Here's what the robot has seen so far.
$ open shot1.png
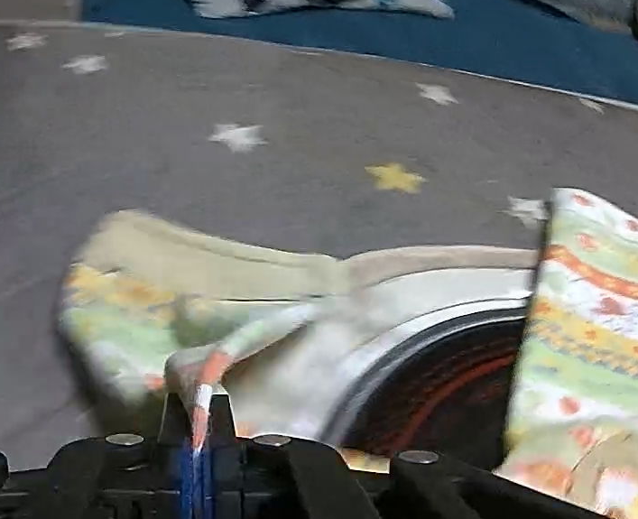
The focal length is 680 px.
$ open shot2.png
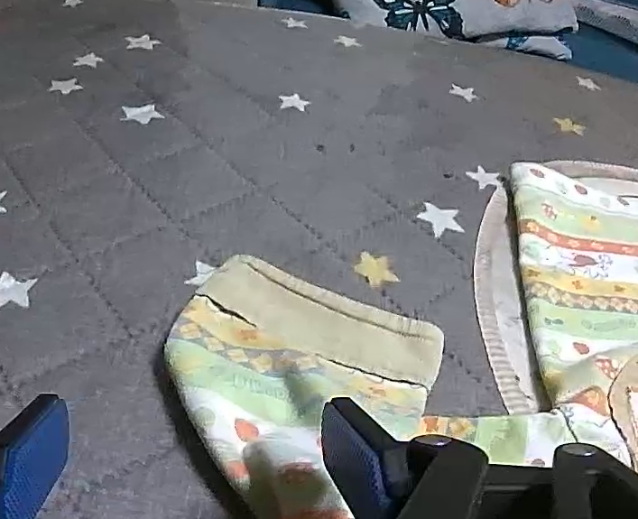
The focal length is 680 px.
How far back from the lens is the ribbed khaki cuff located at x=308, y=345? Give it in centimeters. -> Roughly 27.4 cm.
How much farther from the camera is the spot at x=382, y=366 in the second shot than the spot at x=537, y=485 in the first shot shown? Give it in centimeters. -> 4.7 cm.
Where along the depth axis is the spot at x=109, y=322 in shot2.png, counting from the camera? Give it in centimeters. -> Roughly 27.1 cm.
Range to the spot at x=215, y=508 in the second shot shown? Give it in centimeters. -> Roughly 21.4 cm.
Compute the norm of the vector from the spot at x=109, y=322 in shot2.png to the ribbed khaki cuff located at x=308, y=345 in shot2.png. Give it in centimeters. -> Roughly 8.4 cm.
